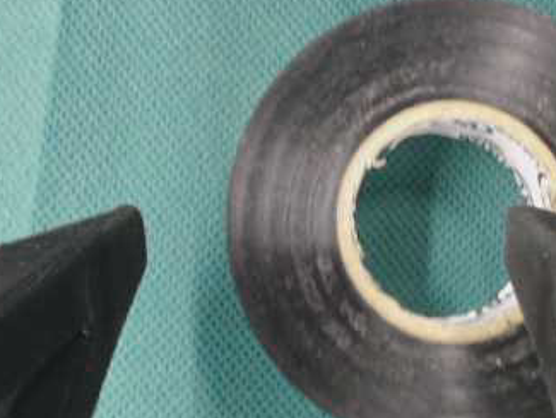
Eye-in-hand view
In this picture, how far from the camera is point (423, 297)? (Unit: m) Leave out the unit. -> 0.185
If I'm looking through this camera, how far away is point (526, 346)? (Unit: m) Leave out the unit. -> 0.168
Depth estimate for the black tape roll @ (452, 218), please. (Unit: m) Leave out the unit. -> 0.187
